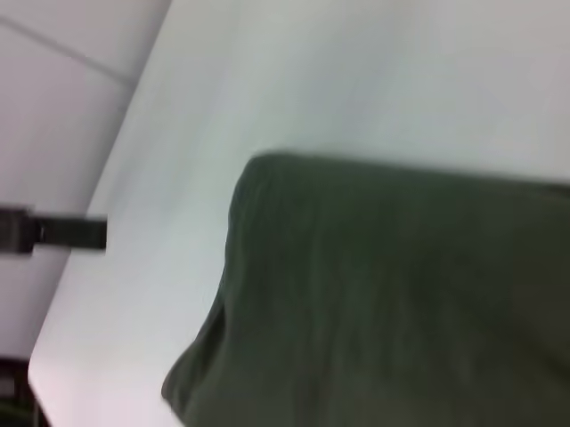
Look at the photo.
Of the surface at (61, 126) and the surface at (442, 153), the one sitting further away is the surface at (61, 126).
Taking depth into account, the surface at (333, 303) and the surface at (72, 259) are 0.460 m apart.
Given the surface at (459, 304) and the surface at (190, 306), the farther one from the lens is the surface at (190, 306).
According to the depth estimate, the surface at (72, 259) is 0.671 m from the camera.
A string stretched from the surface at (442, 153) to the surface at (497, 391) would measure 0.128 m.
